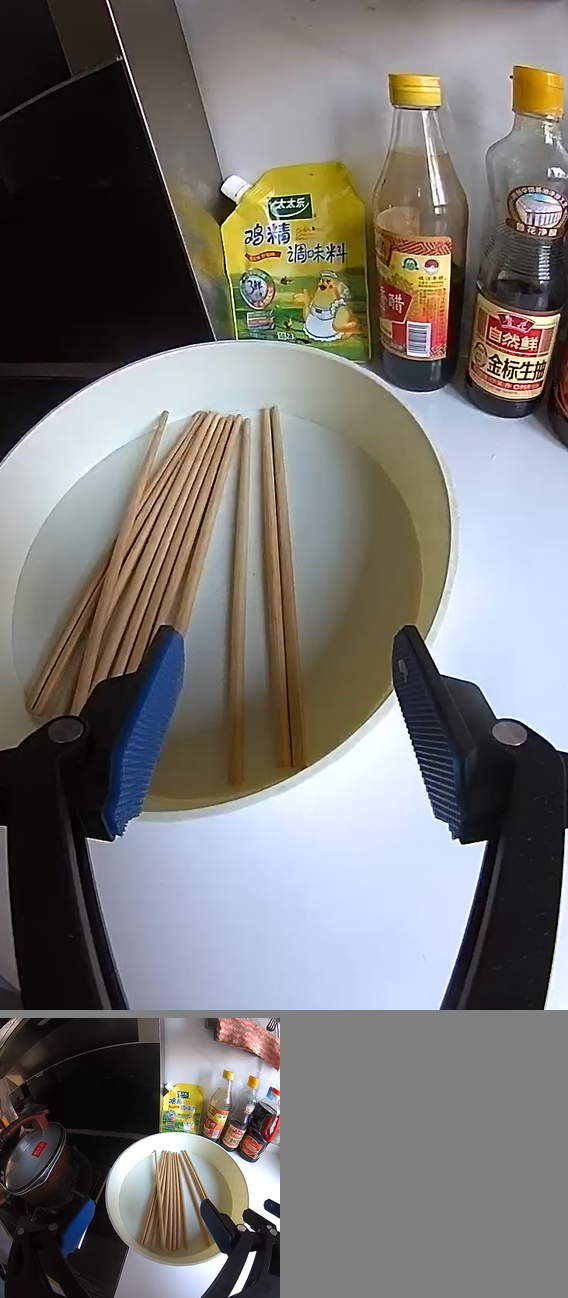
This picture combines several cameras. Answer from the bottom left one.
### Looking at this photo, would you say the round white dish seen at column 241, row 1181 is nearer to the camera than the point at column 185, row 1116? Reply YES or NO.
YES.

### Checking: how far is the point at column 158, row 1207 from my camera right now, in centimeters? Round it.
25

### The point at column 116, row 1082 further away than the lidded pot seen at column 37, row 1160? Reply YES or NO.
YES.

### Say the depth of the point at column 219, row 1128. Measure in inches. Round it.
13

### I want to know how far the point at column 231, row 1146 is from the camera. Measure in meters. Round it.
0.35

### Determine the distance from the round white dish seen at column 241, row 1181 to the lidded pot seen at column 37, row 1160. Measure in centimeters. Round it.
40

